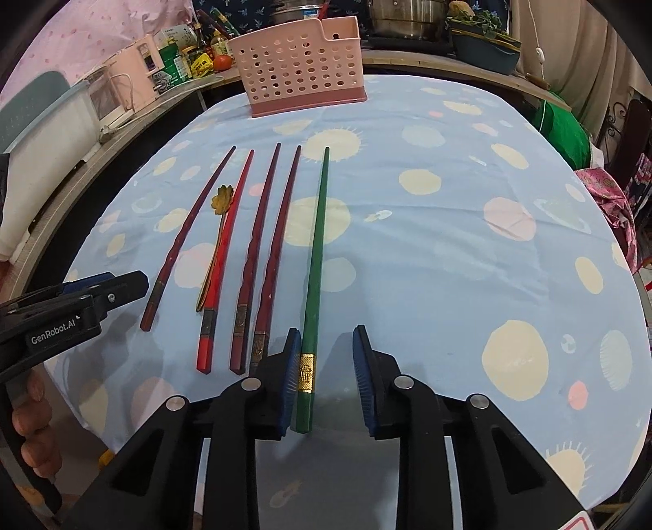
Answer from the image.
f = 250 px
<question>Seen from the camera, which is farther off, the bright red chopstick near [221, 252] or the surface at [362, 375]?</question>
<answer>bright red chopstick near [221, 252]</answer>
<question>Seen from the camera, which is farther off, the green chopstick near [318, 244] or the surface at [360, 76]?</question>
<answer>surface at [360, 76]</answer>
<question>Seen from the camera, which is farther off, the surface at [148, 391] or the surface at [250, 425]?</question>
<answer>surface at [148, 391]</answer>
<question>Seen from the camera, which is farther off, the surface at [237, 347] or the surface at [287, 204]?</question>
<answer>surface at [287, 204]</answer>
<question>How far away does the surface at [234, 191] sit from the point where this was shot? Measure in mm. Just the number.</question>
<answer>214</answer>
<question>How far apart are the surface at [360, 76] and the green chopstick near [318, 244] in real space, point to point? Measure in mm. Just the number.</question>
<answer>292</answer>
<question>Using depth, how far is the bright red chopstick near [221, 252] from the surface at [148, 391]? Measure in mm. Just the number.</question>
<answer>110</answer>
